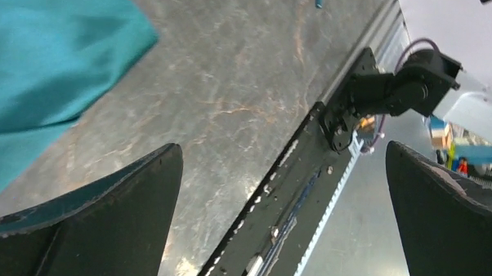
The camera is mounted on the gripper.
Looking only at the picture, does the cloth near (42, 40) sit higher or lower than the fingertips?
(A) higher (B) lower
(A)
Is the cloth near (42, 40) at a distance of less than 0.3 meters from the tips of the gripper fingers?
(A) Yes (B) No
(A)
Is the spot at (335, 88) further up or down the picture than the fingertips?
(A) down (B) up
(B)
